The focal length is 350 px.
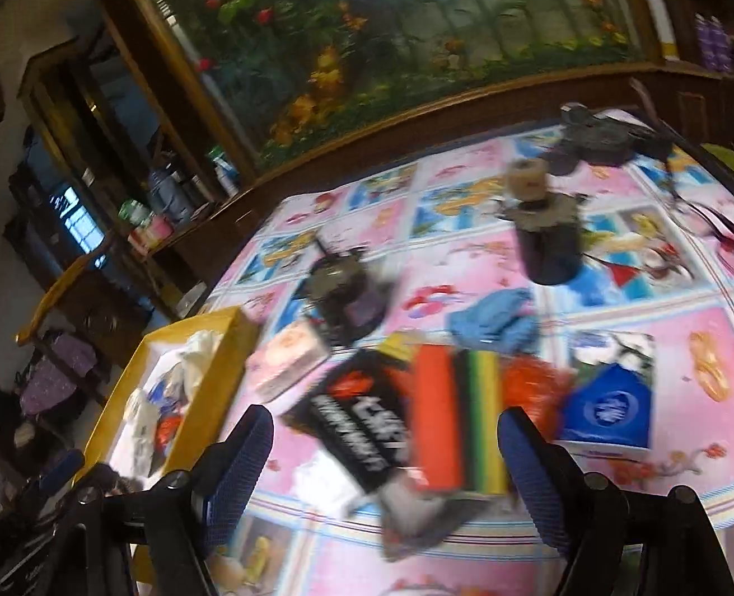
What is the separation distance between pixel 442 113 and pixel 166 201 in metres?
1.390

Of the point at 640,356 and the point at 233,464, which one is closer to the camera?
the point at 233,464

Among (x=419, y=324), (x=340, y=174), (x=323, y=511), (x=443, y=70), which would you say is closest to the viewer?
(x=323, y=511)

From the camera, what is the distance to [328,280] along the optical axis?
0.961 feet

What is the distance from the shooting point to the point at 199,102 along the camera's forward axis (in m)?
1.267

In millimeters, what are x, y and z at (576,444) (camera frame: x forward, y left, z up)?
(137, -104, -73)

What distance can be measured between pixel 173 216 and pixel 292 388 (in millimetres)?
1701

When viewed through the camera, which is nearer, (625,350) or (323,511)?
(625,350)

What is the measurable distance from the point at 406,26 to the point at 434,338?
1.261 m

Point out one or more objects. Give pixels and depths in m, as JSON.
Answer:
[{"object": "striped sponge block", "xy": [457, 422], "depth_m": 0.154}]

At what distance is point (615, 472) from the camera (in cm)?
12.8

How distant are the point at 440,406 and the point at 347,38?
1362mm

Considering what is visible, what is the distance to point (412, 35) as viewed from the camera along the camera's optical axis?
99.6cm

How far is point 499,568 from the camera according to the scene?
12.3 cm

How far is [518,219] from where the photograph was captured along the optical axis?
0.240 meters

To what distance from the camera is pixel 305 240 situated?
0.552 meters

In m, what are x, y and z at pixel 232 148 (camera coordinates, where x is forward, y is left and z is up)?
(1.417, 0.633, 0.706)

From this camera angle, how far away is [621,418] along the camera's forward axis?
0.128 metres
